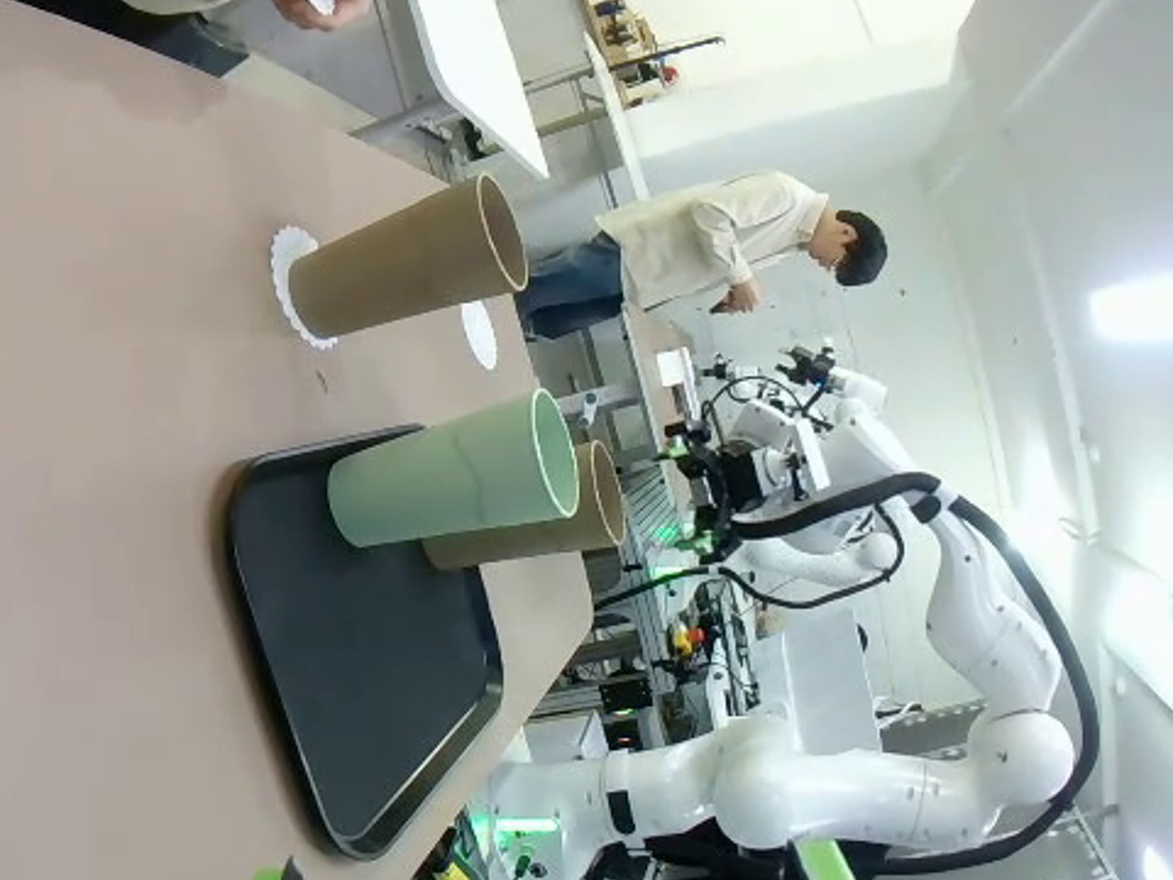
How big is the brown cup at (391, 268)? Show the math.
True size ≈ 16.9 cm
Edge pixels: (295, 301), (518, 227)
Size in pixels = √((518 − 295)² + (301 − 227)²) = 235 px
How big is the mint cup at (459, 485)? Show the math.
True size ≈ 17.1 cm
Edge pixels: (339, 527), (572, 446)
Size in pixels = √((572 − 339)² + (527 − 446)²) = 247 px
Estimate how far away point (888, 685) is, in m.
5.186
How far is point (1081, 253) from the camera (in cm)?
308.8
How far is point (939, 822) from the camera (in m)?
0.933
